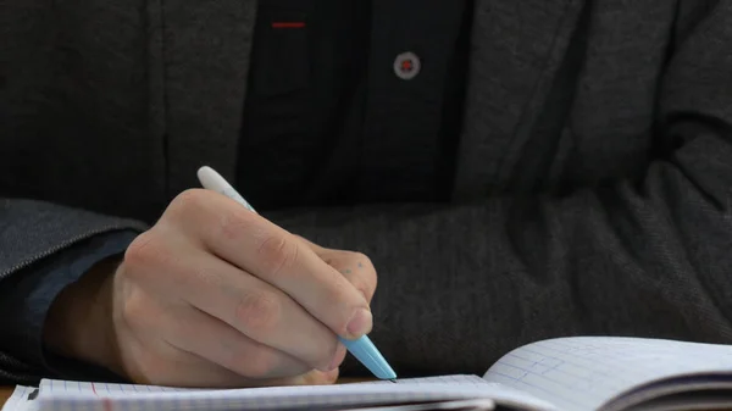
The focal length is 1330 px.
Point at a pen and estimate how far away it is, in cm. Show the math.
Pixel: (351, 346)
Edges: (203, 168), (391, 378)
Apparent size = sqrt((391 - 203)^2 + (378 - 168)^2) = 282 px
Physical size: about 12.7 cm
Distance = focal length * physical size / apparent size = 1330 * 12.7 / 282 = 59.9 cm
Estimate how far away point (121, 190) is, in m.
0.87
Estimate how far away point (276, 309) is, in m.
0.58
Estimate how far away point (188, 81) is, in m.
0.80
